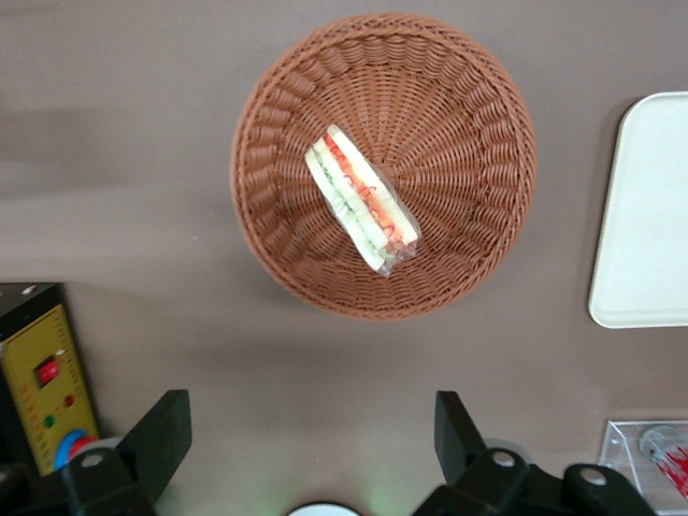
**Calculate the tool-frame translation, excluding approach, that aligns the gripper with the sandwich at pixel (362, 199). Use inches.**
Right 1.1 in / up 2.9 in

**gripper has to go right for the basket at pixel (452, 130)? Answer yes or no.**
Yes

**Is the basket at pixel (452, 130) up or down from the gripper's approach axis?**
Up

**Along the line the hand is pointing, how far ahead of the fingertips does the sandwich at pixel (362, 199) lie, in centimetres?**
21.9 cm

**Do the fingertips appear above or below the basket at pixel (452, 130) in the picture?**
Below

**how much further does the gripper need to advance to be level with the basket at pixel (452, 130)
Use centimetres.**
28.6 cm

